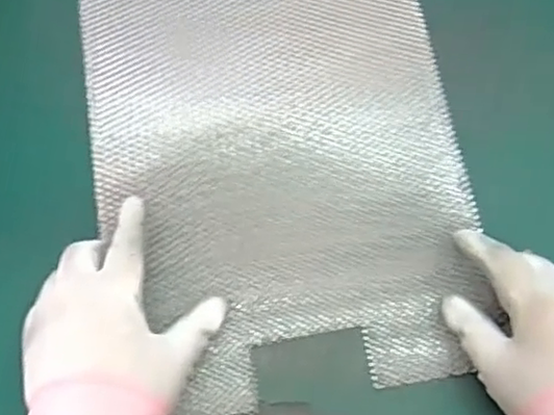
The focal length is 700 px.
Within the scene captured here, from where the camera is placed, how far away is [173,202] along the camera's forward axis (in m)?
0.479

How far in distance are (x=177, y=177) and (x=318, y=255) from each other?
11.0 cm

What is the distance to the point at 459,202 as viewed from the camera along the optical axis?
47.2cm

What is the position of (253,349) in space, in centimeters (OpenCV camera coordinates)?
(-1.4, 9.1, 45.2)

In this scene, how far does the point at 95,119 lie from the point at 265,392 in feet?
0.702

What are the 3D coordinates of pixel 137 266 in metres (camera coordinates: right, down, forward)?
(-0.082, 0.035, 0.424)

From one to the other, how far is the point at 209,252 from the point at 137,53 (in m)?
0.154

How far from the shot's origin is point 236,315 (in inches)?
18.09

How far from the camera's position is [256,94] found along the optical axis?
51.1cm

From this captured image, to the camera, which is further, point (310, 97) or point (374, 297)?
point (310, 97)

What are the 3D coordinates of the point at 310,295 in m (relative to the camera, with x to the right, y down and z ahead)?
(0.023, 0.059, 0.465)

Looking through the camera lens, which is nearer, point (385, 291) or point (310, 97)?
point (385, 291)

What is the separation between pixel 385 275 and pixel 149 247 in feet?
0.515

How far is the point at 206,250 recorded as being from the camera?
473 millimetres

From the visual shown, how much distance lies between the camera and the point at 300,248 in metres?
0.477

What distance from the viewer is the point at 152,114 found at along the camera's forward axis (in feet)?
1.626

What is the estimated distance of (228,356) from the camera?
1.478 ft

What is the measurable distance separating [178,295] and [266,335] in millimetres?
62

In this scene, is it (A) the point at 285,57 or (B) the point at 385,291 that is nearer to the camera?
(B) the point at 385,291

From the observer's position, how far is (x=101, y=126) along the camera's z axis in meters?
0.484

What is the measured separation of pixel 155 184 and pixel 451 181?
20.2 centimetres
